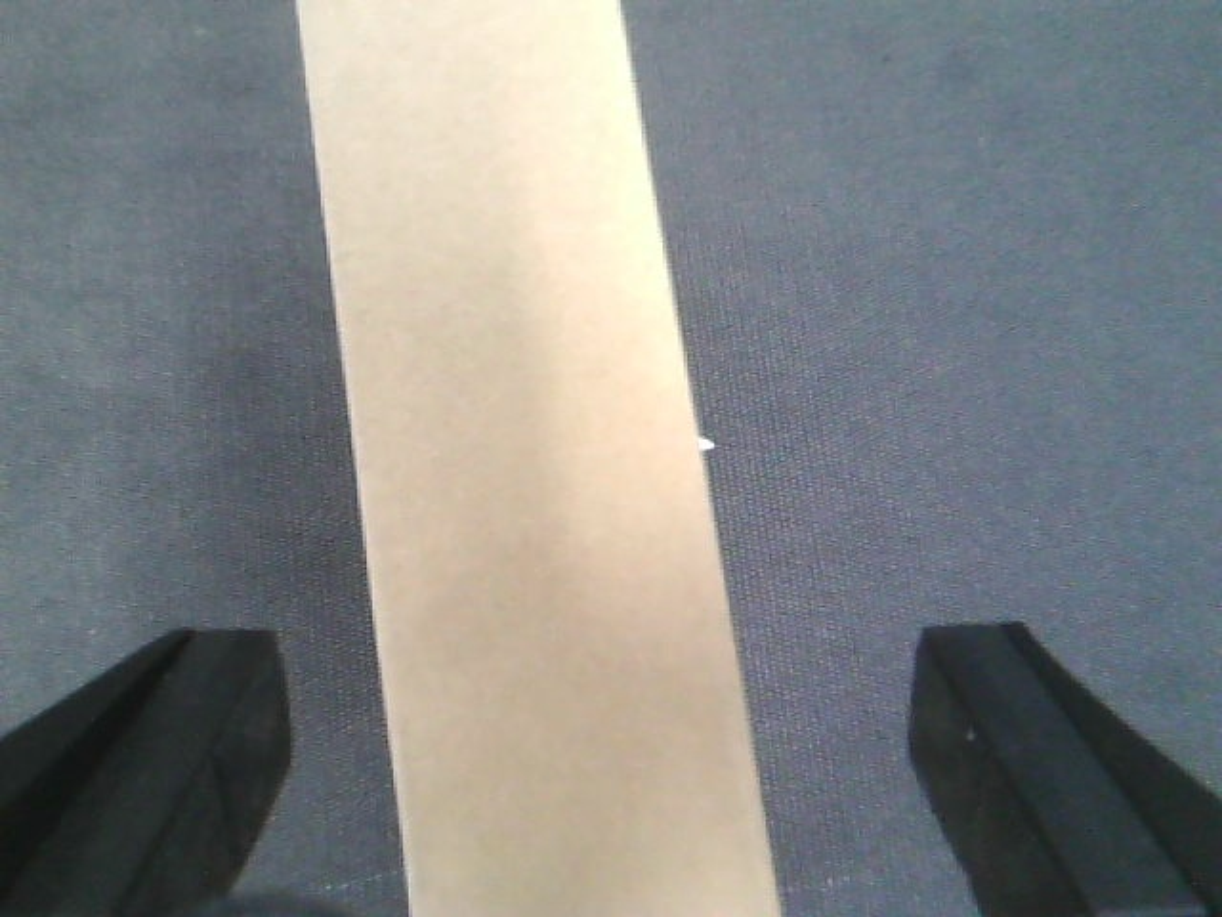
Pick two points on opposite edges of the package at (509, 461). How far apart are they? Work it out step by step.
True size ≈ 5.3 cm
Opposite edges: (357, 481), (696, 438)
Size in pixels = √((696 - 357)² + (481 - 438)²) = 342 px
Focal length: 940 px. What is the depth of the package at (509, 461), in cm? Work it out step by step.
Depth = focal length · true size / size in pixels = 940 · 5.3 / 342 = 14.6 cm
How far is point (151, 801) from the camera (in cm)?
8.4
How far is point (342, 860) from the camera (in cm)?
27.6
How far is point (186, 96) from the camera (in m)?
0.30
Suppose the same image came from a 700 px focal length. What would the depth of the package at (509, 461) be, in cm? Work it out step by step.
Depth = focal length · true size / size in pixels = 700 · 5.3 / 342 = 10.8 cm
